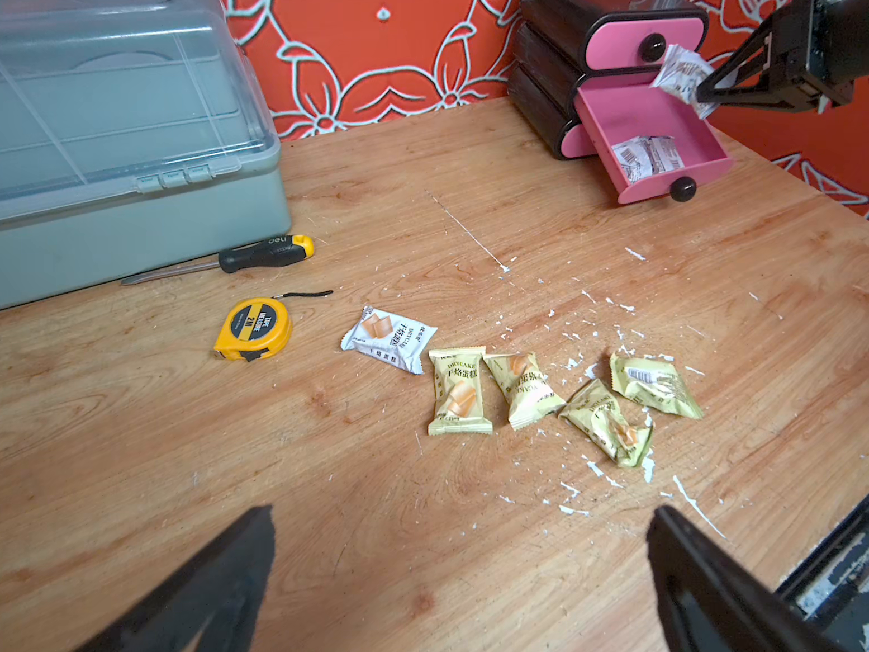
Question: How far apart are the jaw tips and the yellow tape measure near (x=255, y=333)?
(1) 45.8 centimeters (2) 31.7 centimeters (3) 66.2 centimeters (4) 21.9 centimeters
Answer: (2) 31.7 centimeters

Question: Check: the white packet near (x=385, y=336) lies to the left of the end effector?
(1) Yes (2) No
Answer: (1) Yes

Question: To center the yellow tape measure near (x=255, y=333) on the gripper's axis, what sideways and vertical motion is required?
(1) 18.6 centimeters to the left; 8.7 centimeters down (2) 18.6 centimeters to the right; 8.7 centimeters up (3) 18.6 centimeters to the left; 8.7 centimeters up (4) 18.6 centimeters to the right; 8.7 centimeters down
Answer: (1) 18.6 centimeters to the left; 8.7 centimeters down

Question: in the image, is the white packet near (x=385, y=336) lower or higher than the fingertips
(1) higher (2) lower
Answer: (1) higher

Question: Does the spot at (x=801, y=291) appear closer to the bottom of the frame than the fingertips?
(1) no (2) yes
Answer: (1) no

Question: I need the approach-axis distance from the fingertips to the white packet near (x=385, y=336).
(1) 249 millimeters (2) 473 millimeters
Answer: (1) 249 millimeters

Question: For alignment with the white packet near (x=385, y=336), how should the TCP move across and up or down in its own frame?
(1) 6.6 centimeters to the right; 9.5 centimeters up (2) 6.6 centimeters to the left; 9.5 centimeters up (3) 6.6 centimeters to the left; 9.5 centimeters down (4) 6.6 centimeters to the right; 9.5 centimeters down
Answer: (3) 6.6 centimeters to the left; 9.5 centimeters down

